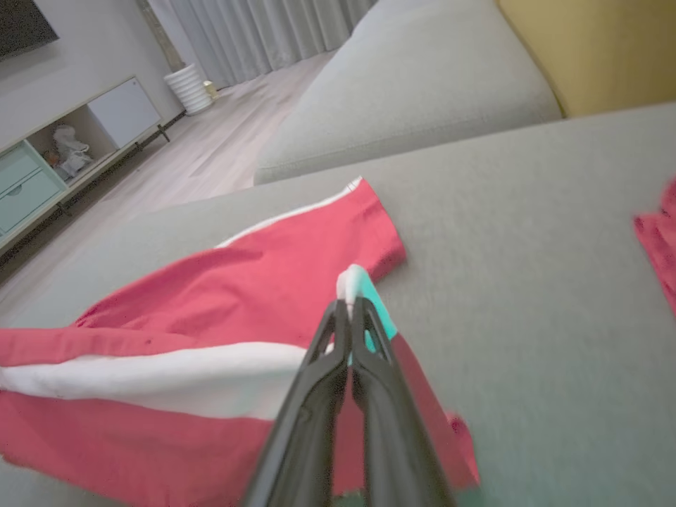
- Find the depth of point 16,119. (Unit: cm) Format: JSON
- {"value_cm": 216.6}
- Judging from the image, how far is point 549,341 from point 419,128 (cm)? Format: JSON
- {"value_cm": 46.0}
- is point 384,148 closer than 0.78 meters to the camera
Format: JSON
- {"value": true}
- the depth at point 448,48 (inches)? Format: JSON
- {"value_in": 29.7}
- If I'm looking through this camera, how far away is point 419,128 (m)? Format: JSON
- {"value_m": 0.570}
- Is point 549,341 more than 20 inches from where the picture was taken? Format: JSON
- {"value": false}
